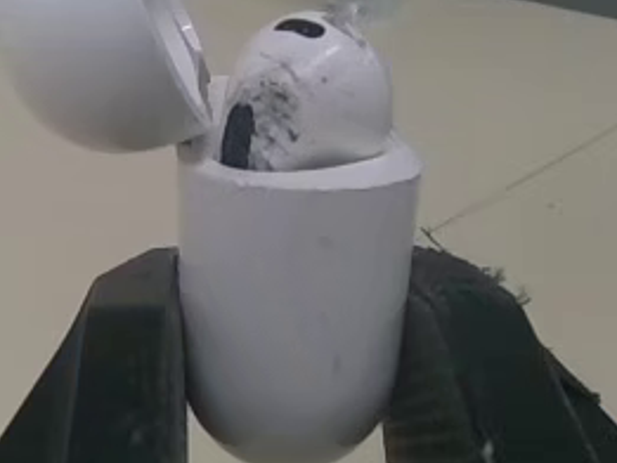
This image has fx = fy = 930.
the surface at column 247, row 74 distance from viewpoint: 7.6 centimeters
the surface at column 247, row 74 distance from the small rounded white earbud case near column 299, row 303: 1.9 centimeters
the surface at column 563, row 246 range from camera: 40.9 centimeters
